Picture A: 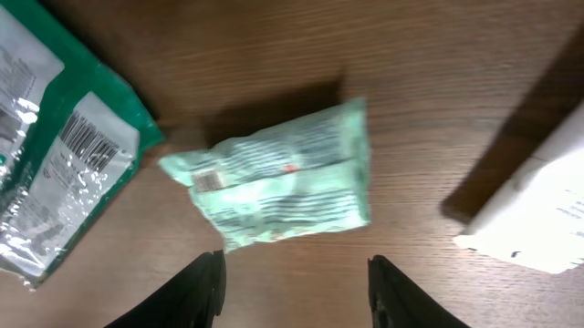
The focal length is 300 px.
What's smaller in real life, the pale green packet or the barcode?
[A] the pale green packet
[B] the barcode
[B] the barcode
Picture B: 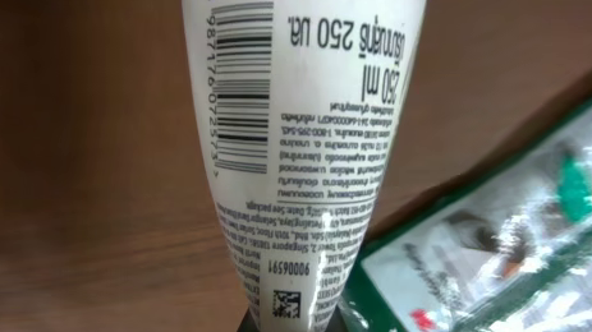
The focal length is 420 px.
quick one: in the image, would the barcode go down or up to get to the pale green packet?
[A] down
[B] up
[A] down
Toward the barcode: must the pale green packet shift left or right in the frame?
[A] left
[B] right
[A] left
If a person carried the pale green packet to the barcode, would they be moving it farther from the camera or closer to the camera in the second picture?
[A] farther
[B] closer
[B] closer
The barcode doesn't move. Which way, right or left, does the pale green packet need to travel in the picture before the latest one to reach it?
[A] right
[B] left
[B] left
